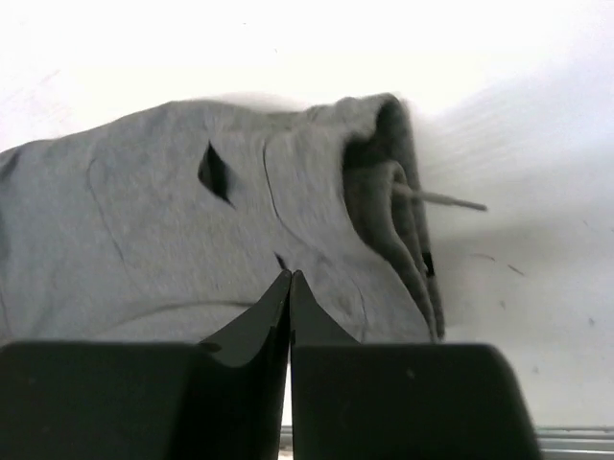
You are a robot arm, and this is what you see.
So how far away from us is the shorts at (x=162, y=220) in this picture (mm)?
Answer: Roughly 307 mm from the viewpoint.
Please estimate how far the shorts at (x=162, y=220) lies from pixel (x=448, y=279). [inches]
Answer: Estimated: 8.9 in.
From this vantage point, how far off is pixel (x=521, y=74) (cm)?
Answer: Looks like 19.9 cm.
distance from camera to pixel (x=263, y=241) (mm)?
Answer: It's about 275 mm away.
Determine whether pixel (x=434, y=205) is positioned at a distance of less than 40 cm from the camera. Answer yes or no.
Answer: yes
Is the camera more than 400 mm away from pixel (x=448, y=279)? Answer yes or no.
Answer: no
